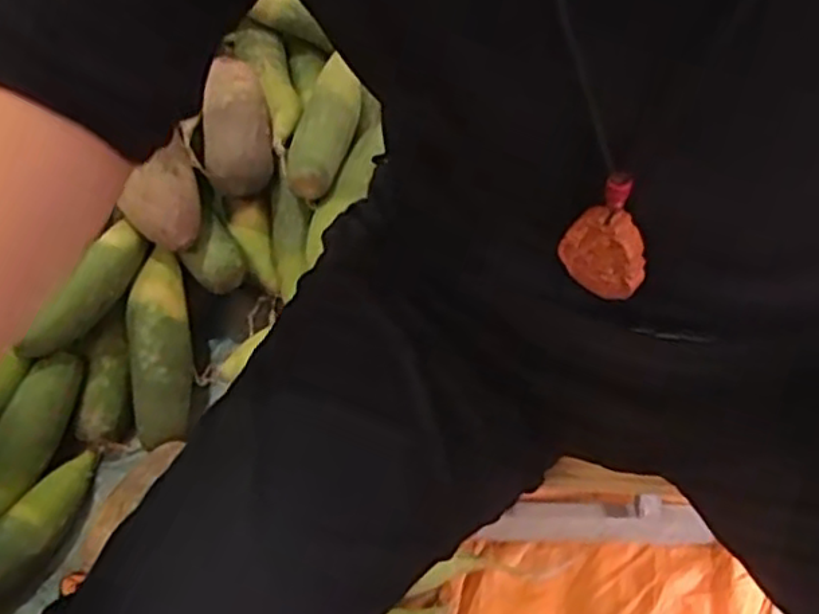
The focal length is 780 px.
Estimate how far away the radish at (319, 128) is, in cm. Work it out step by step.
Edge pixels: (347, 66), (301, 199)
Physical span ≈ 14.6 cm
Span in the image = √((347 - 301)² + (199 - 66)²) = 141 px
Distance from the camera = focal length · physical span / span in the image = 780 · 14.6 / 141 = 80.8 cm
